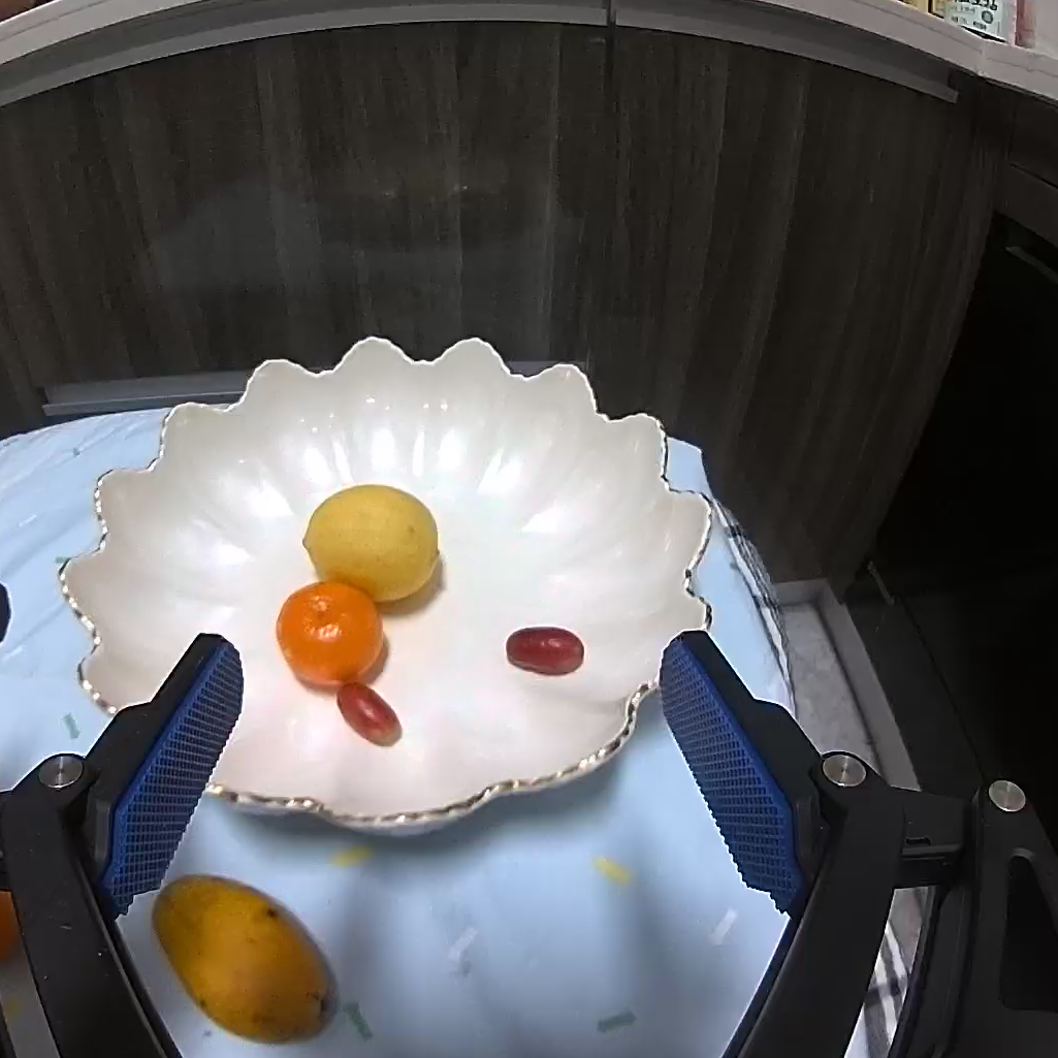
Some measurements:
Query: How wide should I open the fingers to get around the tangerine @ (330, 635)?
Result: 5 centimeters
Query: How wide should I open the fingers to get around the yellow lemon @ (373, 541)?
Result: 6 centimeters
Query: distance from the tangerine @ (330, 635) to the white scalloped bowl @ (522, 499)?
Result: 14 centimeters
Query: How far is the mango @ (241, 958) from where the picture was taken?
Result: 15 centimeters
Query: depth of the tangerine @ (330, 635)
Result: 25 centimeters
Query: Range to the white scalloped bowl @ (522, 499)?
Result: 35 centimeters
